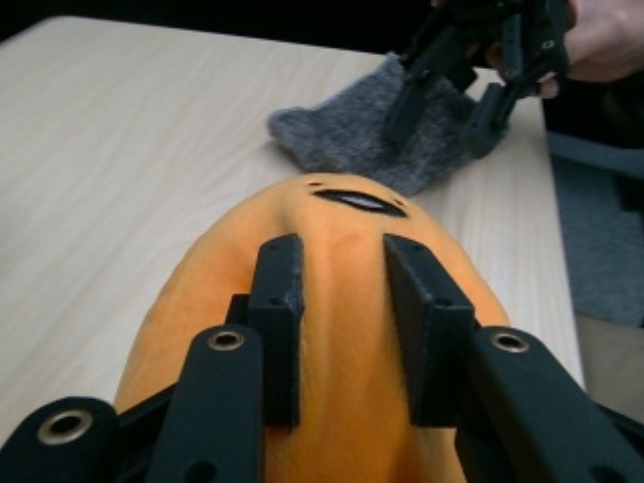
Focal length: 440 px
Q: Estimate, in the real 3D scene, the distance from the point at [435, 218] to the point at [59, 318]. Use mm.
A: 252 mm
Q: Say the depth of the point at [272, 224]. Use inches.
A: 5.3 in
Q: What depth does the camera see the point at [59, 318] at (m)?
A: 0.246 m
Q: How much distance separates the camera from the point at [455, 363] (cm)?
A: 8.0 cm
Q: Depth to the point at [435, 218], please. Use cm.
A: 31.7 cm
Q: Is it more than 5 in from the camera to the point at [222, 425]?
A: nope
